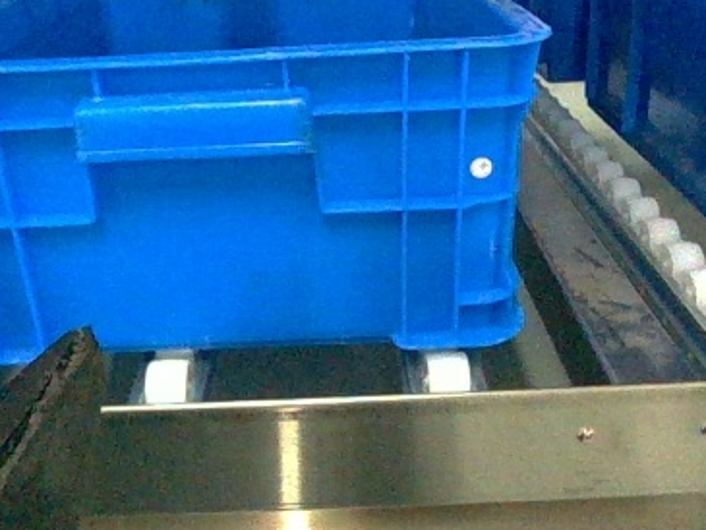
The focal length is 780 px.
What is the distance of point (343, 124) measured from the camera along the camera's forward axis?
1.137 ft

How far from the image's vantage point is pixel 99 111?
1.075 ft

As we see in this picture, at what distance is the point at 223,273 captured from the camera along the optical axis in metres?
0.388

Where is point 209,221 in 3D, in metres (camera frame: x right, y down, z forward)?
(-0.070, -0.021, 0.371)

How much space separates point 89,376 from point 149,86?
0.264m

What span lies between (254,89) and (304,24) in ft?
1.435

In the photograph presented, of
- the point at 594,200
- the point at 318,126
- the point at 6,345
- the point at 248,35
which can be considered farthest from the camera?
the point at 248,35

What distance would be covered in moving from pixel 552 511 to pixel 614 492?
30 mm

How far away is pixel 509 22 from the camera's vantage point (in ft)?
1.219

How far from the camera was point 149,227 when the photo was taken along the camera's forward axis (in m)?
0.371

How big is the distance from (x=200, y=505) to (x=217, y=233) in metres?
0.130

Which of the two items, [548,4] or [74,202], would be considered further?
[548,4]

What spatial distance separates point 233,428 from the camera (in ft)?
1.148

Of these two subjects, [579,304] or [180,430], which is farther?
[579,304]

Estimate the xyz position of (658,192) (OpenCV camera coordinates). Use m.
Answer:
(0.258, -0.063, 0.667)

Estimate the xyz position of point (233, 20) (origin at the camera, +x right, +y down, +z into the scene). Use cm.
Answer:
(-11.8, -24.0, 73.8)

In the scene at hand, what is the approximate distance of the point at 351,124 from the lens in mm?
347

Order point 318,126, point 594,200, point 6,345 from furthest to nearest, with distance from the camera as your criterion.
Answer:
point 594,200 → point 6,345 → point 318,126

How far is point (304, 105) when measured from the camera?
0.331 m

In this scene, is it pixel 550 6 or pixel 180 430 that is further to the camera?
pixel 550 6

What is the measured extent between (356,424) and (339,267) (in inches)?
3.09

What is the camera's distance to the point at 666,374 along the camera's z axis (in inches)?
14.71

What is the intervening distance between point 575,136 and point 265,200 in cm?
43.6
